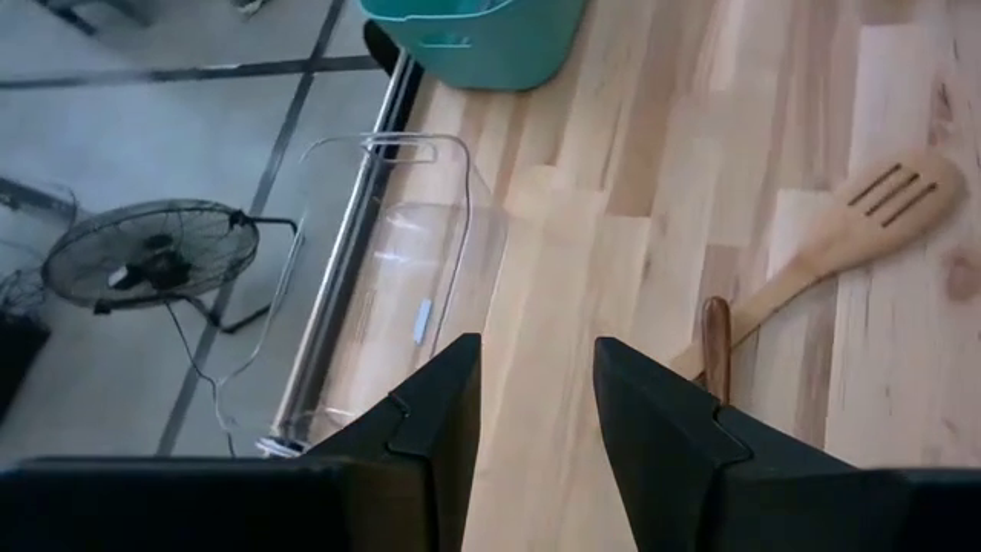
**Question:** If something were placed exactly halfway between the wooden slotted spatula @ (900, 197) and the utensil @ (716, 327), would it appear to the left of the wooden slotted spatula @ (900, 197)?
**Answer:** Yes.

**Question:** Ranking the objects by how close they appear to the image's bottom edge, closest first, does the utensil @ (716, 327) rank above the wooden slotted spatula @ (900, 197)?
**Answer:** Yes.

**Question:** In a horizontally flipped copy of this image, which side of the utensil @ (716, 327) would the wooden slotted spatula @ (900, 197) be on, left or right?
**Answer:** Left.

